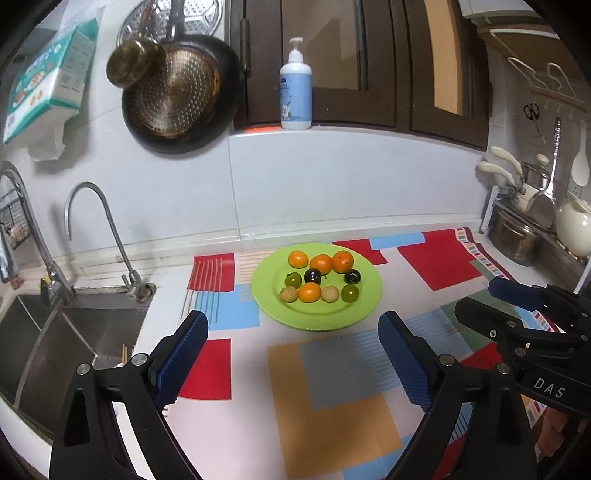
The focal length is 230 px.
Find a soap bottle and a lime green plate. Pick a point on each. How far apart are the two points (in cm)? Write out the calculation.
Soap bottle: pixel (296, 89), depth ~ 32.1 cm
Lime green plate: pixel (366, 308), depth ~ 31.6 cm
Offset in the image plane ~ 38.1 cm
Depth offset = 32.1 - 31.6 = 0.5 cm
Total distance = sqrt(offset in the image plane**2 + depth offset**2) = sqrt(38.1**2 + 0.5**2) = 38.1 cm
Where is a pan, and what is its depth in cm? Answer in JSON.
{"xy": [181, 96], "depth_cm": 25.7}
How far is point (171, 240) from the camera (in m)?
0.432
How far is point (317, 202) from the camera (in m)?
0.443
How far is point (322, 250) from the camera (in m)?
0.447
